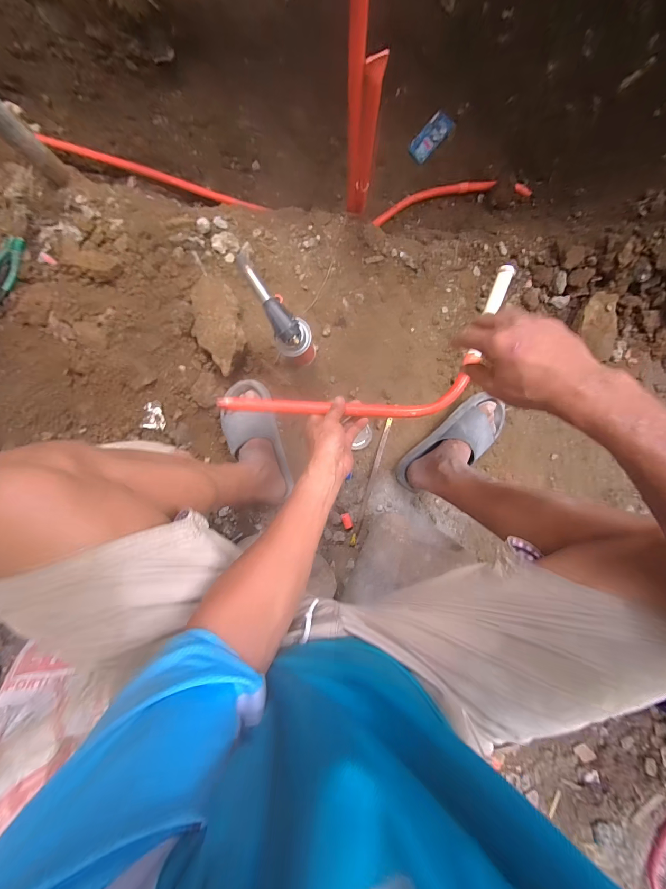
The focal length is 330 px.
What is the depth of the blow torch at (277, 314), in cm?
60.8
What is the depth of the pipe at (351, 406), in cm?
53.4
